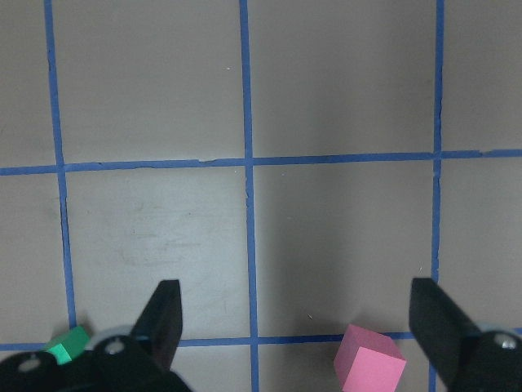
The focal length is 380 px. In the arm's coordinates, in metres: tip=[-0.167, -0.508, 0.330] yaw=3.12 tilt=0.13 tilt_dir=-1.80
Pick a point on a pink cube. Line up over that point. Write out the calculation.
Pink cube: pixel (369, 363)
Going straight down, the gripper lands at: (276, 205)
Offset right in the image ≈ 0.105 m
Offset up in the image ≈ -0.181 m
Image right, in the arm's axes = (cos(yaw), sin(yaw)) = (cos(3.12), sin(3.12)) = (-1.000, 0.022)
Image up, in the arm's axes = (-sin(yaw), cos(yaw)) = (-0.022, -1.000)
Move = offset right × image right + offset up × image up = 0.105 × (-1.000, 0.022) + (-0.181) × (-0.022, -1.000) = (-0.101, 0.183) m
Goal = tip + move = (-0.167, -0.508) + (-0.101, 0.183) = (-0.268, -0.325) m
Length of the move = √((-0.101)² + 0.183²) = 0.209 m
Lined up already (within 0.02 m)? 0.209 ≥ 0.02, so no
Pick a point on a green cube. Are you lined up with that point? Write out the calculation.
Green cube: pixel (66, 346)
Going straight down, the gripper lands at: (276, 205)
Offset right in the image ≈ -0.254 m
Offset up in the image ≈ -0.164 m
Image right, in the arm's axes = (cos(yaw), sin(yaw)) = (cos(3.12), sin(3.12)) = (-1.000, 0.022)
Image up, in the arm's axes = (-sin(yaw), cos(yaw)) = (-0.022, -1.000)
Move = offset right × image right + offset up × image up = -0.254 × (-1.000, 0.022) + (-0.164) × (-0.022, -1.000) = (0.258, 0.158) m
Goal = tip + move = (-0.167, -0.508) + (0.258, 0.158) = (0.091, -0.350) m
Length of the move = √(0.258² + 0.158²) = 0.303 m
Lined up (within 0.02 m)? 0.303 ≥ 0.02, so no
